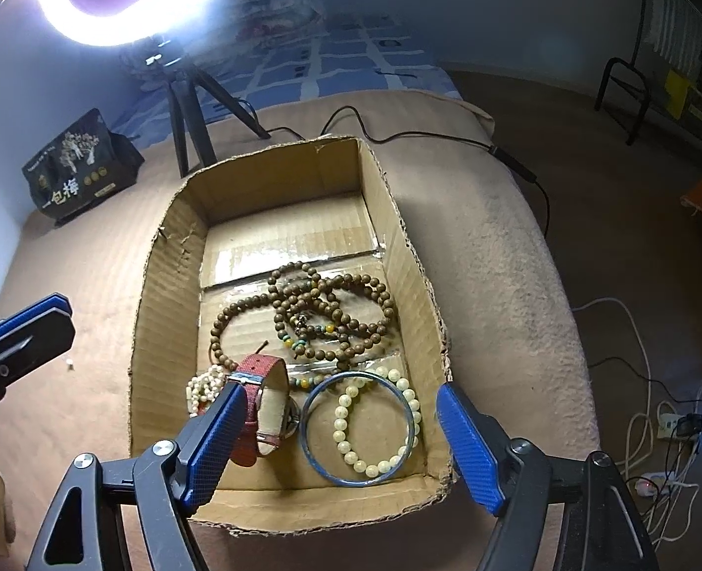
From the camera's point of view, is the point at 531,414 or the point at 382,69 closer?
the point at 531,414

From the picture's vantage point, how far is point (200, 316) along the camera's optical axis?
8.67 inches

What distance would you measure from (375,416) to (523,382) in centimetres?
10.3

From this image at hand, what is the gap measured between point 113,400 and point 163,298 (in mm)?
118

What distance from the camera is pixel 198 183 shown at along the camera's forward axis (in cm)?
23.2

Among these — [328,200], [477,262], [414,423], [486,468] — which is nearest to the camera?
[486,468]

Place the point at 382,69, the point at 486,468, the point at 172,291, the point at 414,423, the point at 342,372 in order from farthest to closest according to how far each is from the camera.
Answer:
1. the point at 382,69
2. the point at 172,291
3. the point at 342,372
4. the point at 414,423
5. the point at 486,468

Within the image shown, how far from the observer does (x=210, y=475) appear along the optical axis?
0.066 metres

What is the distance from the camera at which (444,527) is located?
13.2 centimetres

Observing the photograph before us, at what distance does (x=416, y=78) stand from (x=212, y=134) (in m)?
0.363

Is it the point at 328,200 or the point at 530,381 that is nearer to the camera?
the point at 530,381

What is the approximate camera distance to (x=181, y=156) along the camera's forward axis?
12.81 inches

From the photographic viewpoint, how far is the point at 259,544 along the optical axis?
0.135 m

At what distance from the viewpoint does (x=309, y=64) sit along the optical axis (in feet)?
1.844

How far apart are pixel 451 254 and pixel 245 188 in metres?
0.185

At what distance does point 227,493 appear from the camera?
14.8cm

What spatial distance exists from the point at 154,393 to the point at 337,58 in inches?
28.80

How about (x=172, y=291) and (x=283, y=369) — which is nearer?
(x=283, y=369)

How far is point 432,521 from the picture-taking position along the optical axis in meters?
0.136

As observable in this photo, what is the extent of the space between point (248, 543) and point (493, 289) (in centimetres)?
25.0

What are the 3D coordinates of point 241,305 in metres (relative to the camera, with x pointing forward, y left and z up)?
(0.217, 0.082, -0.014)

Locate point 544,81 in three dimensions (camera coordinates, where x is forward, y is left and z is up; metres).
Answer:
(1.102, -1.037, 1.105)

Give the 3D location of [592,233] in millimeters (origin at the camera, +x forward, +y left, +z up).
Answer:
(616, -647, 149)
